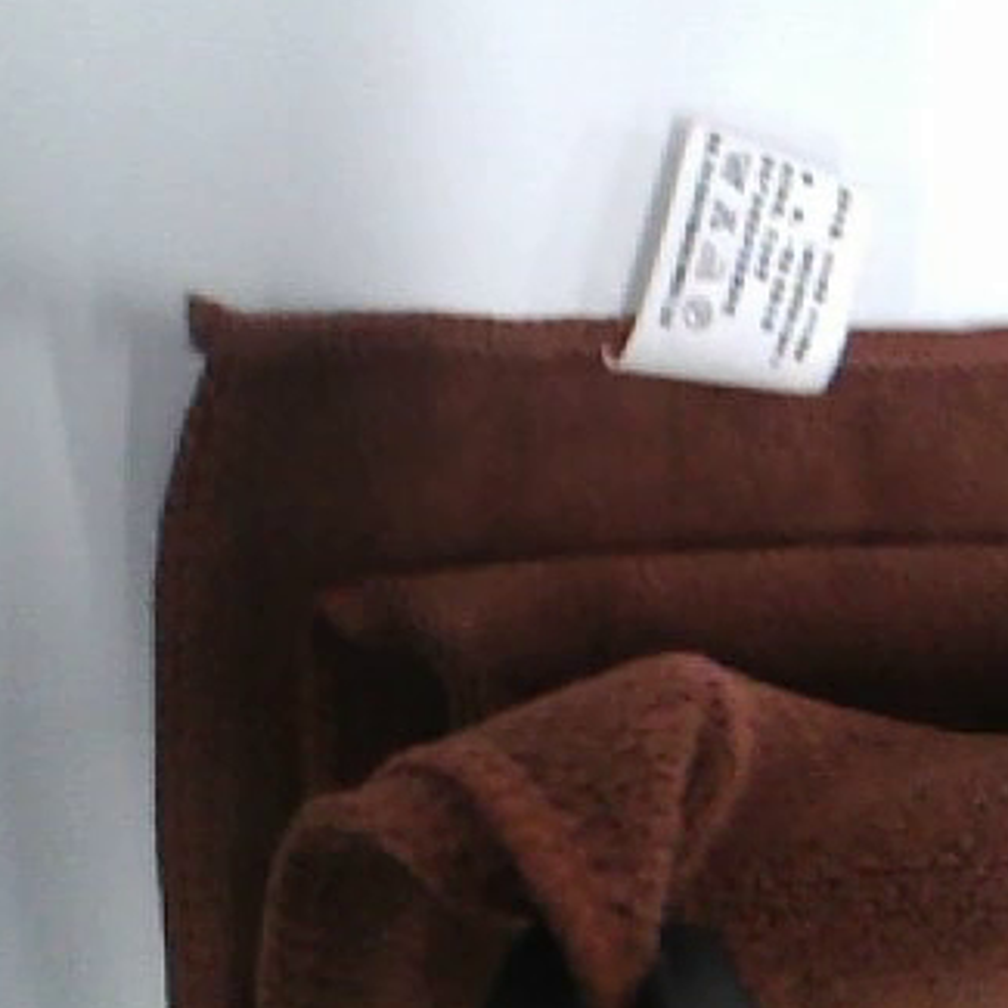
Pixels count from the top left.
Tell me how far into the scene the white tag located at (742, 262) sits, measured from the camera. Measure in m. roughly 0.20 m
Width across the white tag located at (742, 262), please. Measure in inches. roughly 1 in
